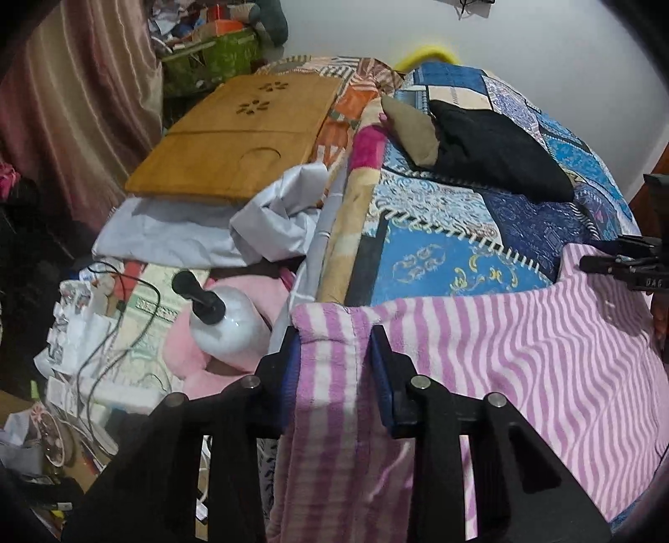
(1) which of the spot at pixel (408, 232) and the spot at pixel (265, 215) does the camera see from farther away
Use a full sentence.
Solution: In terms of distance to the camera, between the spot at pixel (408, 232) and the spot at pixel (265, 215) the larger belongs to the spot at pixel (265, 215).
(2) Work out how far the spot at pixel (282, 426) is from the camera's viewpoint. Use a full sentence.
Solution: The distance from the camera to the spot at pixel (282, 426) is 6.5 cm.
(3) Work out whether the spot at pixel (138, 176) or the spot at pixel (431, 217) is the more distant one. Use a full sentence.
Solution: Checking the spot at pixel (138, 176) against the spot at pixel (431, 217), the farther from the camera turns out to be the spot at pixel (138, 176).
